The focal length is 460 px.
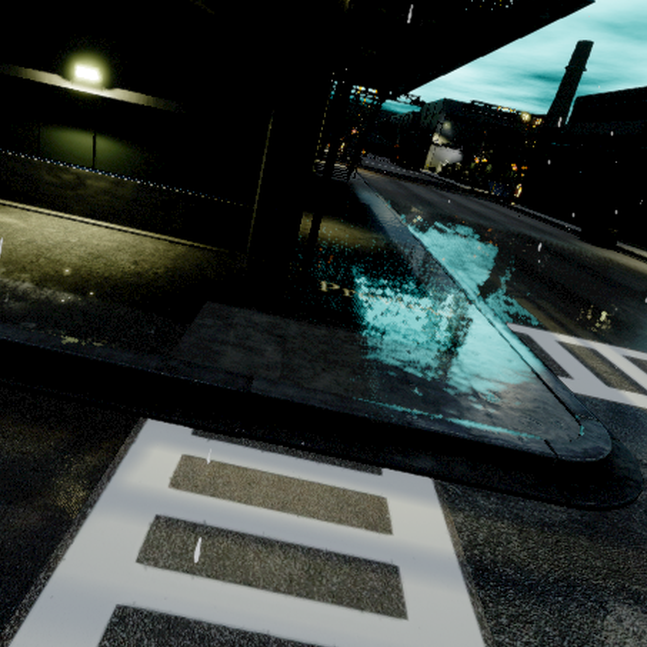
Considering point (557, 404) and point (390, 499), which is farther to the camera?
point (557, 404)

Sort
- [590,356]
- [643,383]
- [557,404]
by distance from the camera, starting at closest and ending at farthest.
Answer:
1. [557,404]
2. [643,383]
3. [590,356]

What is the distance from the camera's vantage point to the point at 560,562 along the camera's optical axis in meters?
4.09

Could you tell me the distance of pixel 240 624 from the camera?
2870 mm

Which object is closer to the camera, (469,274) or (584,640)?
(584,640)

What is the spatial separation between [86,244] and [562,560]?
8309mm

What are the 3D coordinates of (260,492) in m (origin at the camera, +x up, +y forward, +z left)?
(-1.43, 3.91, 0.55)

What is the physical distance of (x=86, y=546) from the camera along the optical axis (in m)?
3.04

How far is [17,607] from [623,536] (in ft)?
16.5

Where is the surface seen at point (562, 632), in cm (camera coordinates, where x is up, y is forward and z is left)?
(-219, 347, -168)

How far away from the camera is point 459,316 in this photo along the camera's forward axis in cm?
887

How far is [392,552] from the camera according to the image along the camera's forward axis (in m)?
3.70

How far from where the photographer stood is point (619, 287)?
17439 millimetres

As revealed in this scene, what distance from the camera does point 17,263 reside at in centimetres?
689

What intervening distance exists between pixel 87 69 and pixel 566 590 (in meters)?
10.4

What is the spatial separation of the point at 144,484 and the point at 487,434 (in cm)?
352

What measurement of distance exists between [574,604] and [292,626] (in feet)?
7.40

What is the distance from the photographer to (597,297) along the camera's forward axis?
585 inches

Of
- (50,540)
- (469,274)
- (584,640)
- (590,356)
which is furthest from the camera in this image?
(469,274)

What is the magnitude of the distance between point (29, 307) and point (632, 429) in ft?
28.3

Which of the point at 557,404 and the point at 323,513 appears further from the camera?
the point at 557,404

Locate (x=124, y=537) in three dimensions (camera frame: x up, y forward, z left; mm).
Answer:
(-1506, 3178, 1408)

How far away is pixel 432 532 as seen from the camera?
4012mm
